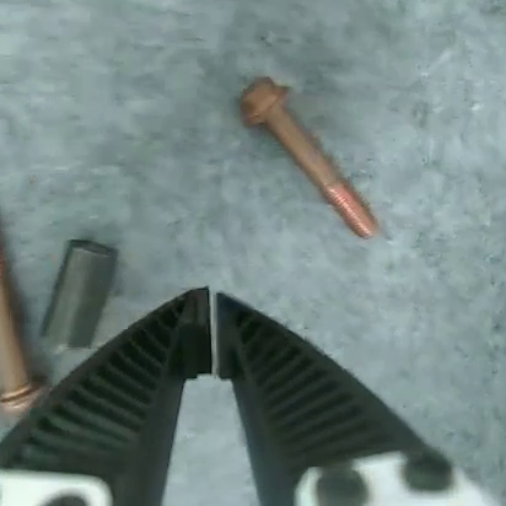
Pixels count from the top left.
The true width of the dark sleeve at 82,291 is 1.8 centimeters.
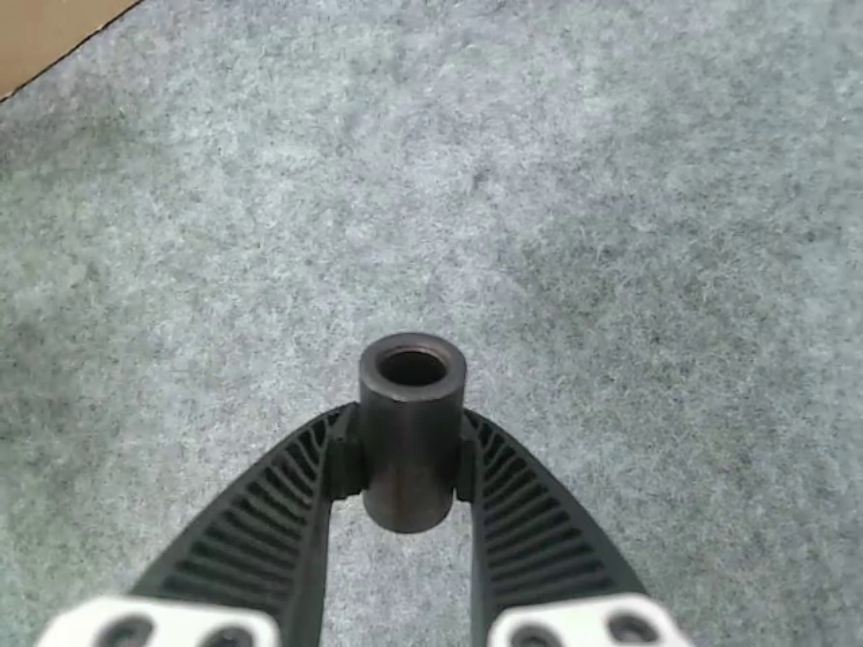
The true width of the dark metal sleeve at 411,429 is 2.0 centimeters.
